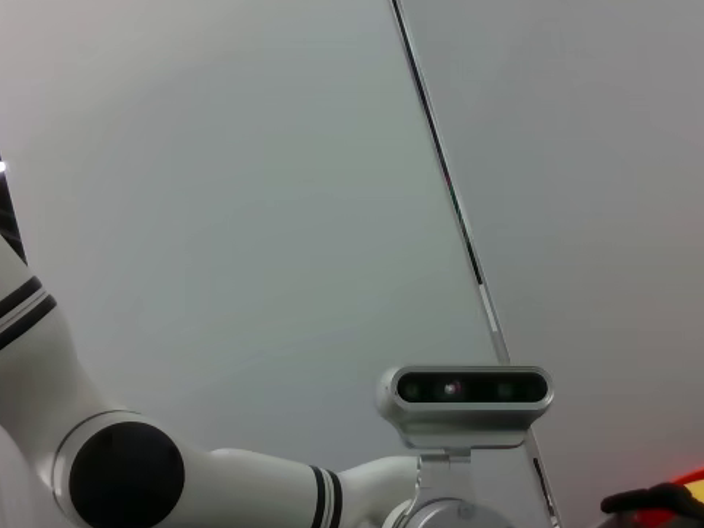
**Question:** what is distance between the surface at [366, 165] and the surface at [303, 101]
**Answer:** 8.1 cm

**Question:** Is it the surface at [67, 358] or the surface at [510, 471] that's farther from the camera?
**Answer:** The surface at [510, 471]

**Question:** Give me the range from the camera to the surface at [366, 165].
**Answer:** 72.7 cm

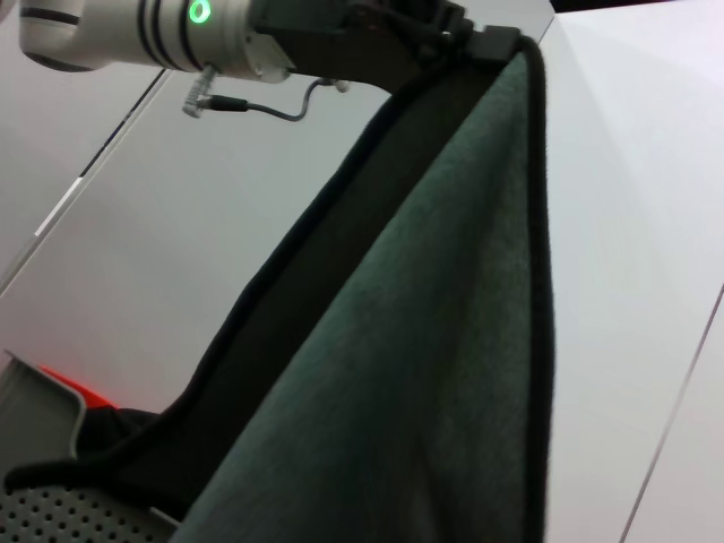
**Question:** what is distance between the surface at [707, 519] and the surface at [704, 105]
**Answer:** 45.3 cm

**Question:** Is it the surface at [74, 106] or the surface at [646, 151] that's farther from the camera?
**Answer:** The surface at [646, 151]

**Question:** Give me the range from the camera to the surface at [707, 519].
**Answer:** 55.2 cm

